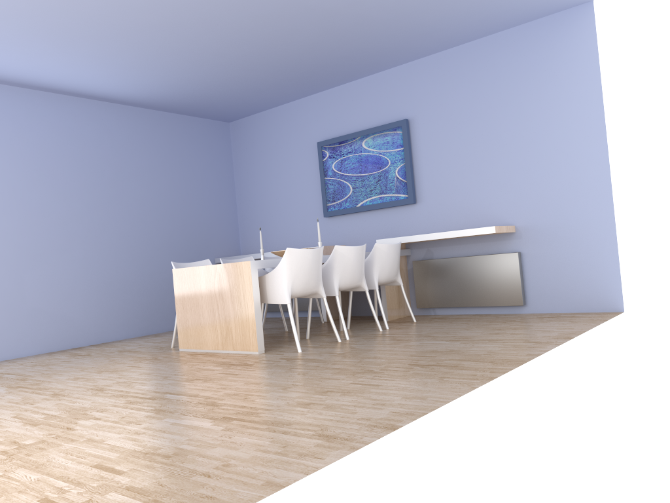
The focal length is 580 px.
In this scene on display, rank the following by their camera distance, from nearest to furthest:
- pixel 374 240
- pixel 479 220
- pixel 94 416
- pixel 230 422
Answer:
pixel 230 422 → pixel 94 416 → pixel 479 220 → pixel 374 240

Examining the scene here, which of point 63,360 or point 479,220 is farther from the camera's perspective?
point 479,220

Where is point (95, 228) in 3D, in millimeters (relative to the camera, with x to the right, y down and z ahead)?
(-2632, -255, 6368)

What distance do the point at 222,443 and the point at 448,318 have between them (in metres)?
3.78

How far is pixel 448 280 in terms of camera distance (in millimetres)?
5916

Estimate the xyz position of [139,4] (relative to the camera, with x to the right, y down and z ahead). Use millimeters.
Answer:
(-1461, -1843, 4342)

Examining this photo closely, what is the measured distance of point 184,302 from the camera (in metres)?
4.99

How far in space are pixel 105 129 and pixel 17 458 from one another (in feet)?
16.4

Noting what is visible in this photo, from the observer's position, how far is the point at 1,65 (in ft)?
17.3

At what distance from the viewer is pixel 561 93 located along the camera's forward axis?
5.22 metres

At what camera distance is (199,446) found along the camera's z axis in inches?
86.8

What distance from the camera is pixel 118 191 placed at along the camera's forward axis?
6.62 metres

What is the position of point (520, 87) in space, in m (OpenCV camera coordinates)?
(1.74, -1.54, 5.44)

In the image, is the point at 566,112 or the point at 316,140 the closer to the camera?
the point at 566,112

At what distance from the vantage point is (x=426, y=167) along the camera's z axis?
20.1 feet

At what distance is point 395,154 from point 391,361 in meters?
3.18

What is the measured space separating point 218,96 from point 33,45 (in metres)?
2.23

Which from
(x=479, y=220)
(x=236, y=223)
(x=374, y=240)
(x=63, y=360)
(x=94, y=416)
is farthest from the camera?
(x=236, y=223)

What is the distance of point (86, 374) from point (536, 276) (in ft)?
12.9

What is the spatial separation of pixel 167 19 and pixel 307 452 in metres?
3.86

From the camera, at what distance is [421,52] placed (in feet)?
19.4

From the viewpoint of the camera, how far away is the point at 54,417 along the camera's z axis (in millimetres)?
2918

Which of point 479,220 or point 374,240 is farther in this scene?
point 374,240
